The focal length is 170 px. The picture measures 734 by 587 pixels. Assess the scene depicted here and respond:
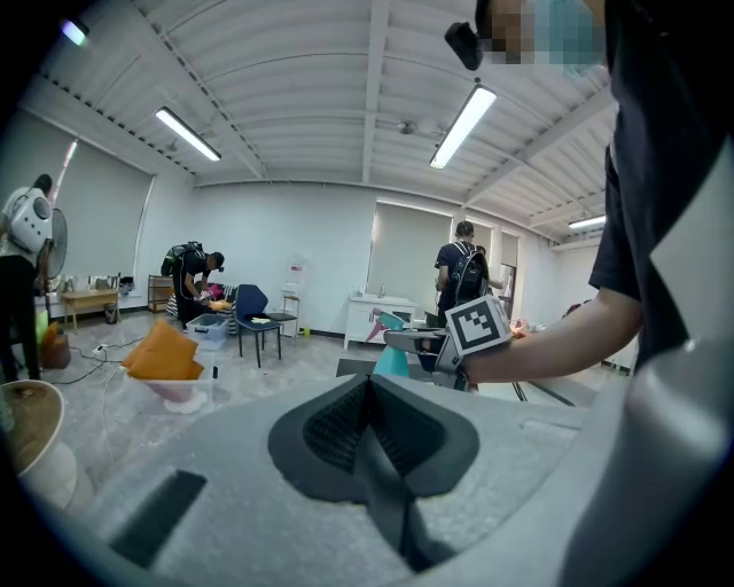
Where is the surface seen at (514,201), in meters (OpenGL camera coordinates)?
(2.847, 1.718, -2.544)

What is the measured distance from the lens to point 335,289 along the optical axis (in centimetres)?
295.6

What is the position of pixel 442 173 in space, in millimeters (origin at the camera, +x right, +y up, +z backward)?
(1227, 1912, -2413)

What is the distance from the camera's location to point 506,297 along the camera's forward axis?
342.4 centimetres

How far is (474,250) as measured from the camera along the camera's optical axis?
144.8 centimetres

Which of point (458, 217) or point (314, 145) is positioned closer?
point (314, 145)

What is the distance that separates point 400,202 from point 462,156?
135.6cm

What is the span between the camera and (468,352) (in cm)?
20.2

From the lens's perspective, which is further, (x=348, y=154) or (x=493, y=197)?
(x=493, y=197)

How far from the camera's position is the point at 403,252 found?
3.089m

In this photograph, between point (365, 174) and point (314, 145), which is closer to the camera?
point (314, 145)

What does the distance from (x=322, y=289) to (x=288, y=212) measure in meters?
1.570

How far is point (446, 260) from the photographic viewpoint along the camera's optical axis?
60.25 inches

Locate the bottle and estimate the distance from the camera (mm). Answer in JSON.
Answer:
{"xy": [390, 359], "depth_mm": 318}

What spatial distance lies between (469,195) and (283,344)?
4.028 metres

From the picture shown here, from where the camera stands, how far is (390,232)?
3070mm

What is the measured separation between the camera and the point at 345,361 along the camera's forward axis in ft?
1.746

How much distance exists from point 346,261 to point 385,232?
0.903 m
